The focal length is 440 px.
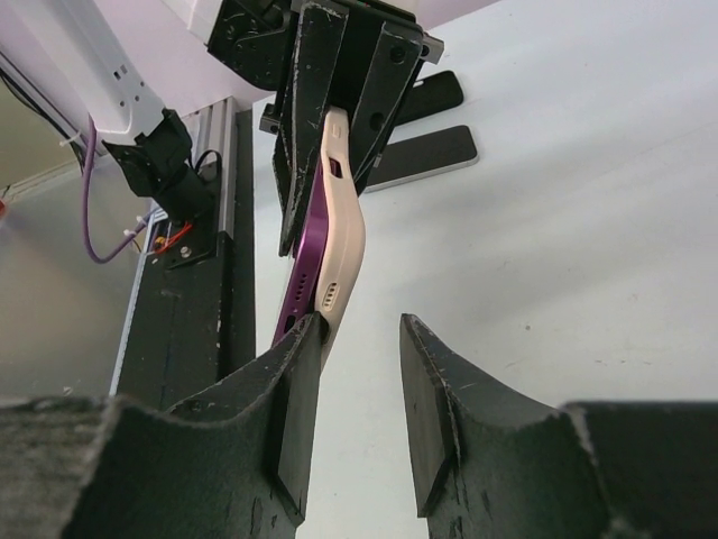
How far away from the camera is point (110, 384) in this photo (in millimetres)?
465

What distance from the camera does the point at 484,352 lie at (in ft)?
1.185

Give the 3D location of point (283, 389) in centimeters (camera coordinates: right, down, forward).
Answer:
(-1.6, 2.3, 8.6)

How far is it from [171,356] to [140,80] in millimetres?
297

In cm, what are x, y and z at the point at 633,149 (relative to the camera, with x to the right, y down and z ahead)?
(27.3, -12.4, 44.0)

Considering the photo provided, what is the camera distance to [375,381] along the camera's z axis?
1.236ft

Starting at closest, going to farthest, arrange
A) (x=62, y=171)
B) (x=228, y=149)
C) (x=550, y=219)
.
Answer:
(x=550, y=219)
(x=228, y=149)
(x=62, y=171)

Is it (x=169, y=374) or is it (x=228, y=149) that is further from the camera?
(x=228, y=149)

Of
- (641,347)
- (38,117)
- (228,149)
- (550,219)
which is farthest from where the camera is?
(38,117)

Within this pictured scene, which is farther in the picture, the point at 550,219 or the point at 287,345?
the point at 550,219

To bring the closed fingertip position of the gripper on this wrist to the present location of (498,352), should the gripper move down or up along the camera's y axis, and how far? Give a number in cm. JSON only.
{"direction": "down", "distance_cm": 4.8}

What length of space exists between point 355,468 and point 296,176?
0.750ft

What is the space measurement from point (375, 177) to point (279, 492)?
475 mm

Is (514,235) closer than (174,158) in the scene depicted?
Yes

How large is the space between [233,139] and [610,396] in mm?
647

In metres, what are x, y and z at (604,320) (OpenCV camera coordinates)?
(0.190, 0.038, 0.345)

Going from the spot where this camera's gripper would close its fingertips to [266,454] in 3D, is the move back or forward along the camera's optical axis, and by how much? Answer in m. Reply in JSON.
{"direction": "back", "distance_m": 0.082}

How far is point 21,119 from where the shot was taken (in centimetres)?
80.8

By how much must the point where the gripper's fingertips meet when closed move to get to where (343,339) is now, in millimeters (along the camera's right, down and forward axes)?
(-18, 46, 263)

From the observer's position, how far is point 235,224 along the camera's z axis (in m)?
0.584

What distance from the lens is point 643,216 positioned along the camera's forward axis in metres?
0.391

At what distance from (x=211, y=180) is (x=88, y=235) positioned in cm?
20.1

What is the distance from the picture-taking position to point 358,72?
0.716 feet

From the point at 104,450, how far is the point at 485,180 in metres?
0.486

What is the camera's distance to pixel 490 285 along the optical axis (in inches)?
15.61

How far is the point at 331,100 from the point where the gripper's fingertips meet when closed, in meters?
0.127

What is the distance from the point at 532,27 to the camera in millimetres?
641
